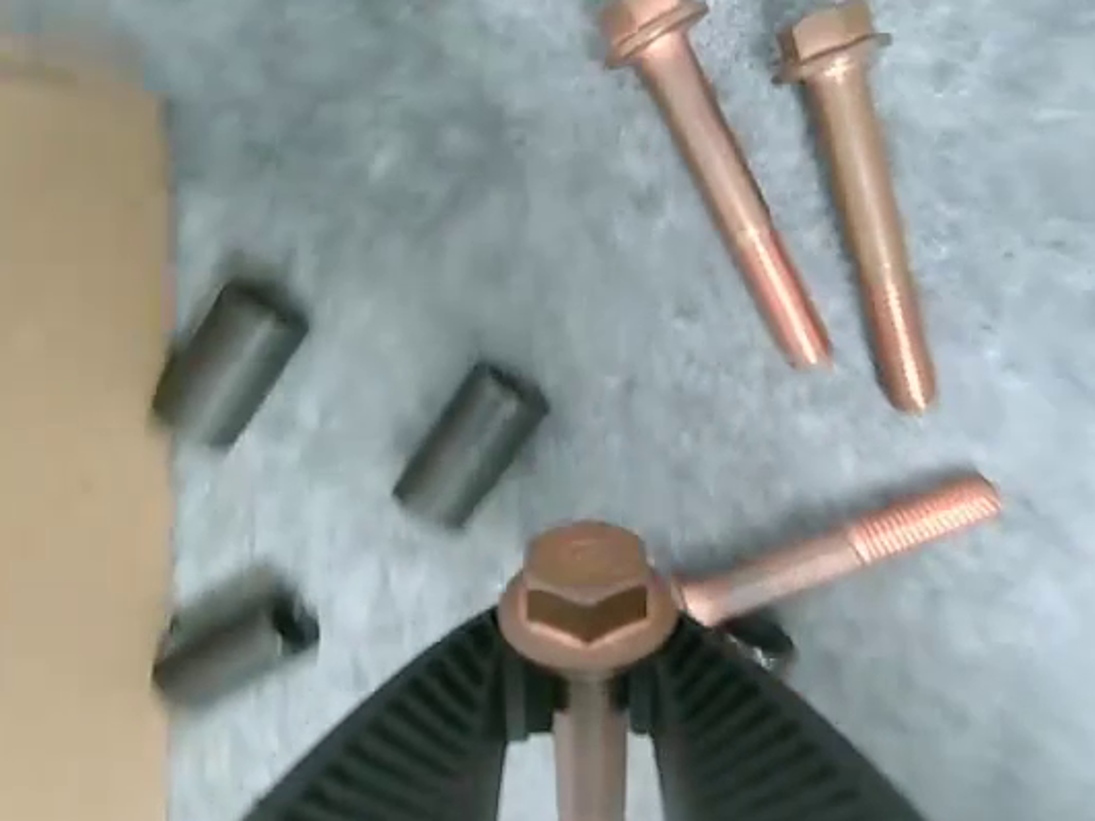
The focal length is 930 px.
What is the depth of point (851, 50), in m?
0.159
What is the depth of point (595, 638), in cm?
10.4
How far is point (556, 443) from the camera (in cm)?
20.0
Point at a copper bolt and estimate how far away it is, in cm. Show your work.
Location: (828, 50)
Endpoints: (825, 8), (872, 350)
Size in pixels = sqrt((872 - 825)**2 + (350 - 8)**2) = 345 px
Physical size ~ 6.3 cm
Distance = focal length * physical size / size in pixels = 930 * 6.3 / 345 = 17.0 cm
